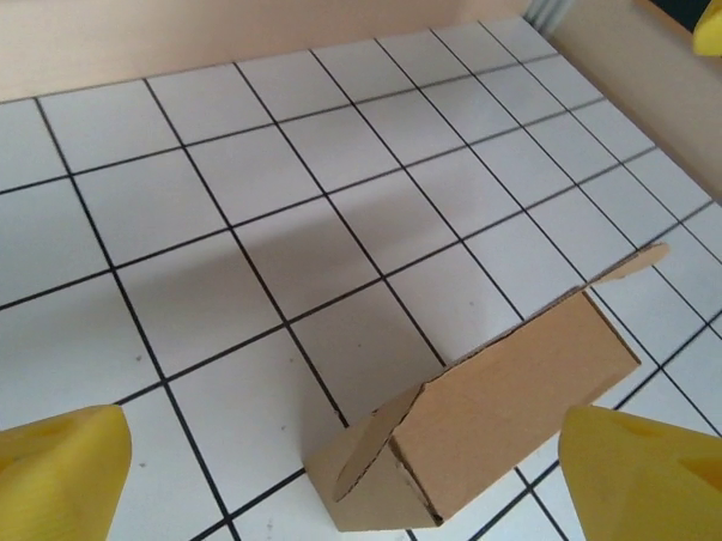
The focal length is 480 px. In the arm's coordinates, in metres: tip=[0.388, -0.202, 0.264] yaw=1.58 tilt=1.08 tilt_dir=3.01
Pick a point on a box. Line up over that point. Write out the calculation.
Box: at (436, 445)
Spot straight below the gripper: (235, 531)
Error right in the picture ≈ 0.070 m
Error up in the picture ≈ 0.022 m
Picture right, in the arm's axes = (cos(yaw), sin(yaw)) = (cos(1.58), sin(1.58)) = (-0.009, 1.000)
Picture up, in the arm's axes = (-sin(yaw), cos(yaw)) = (-1.000, -0.009)
Move = error right × picture right + error up × picture up = 0.070 × (-0.009, 1.000) + 0.022 × (-1.000, -0.009) = (-0.023, 0.070) m
New position = tip + move = (0.388, -0.202) + (-0.023, 0.070) = (0.365, -0.132) m
Distance to move = √((-0.023)² + 0.070²) = 0.074 m
Lined up already (within 0.02 m)? 0.074 ≥ 0.02, so no
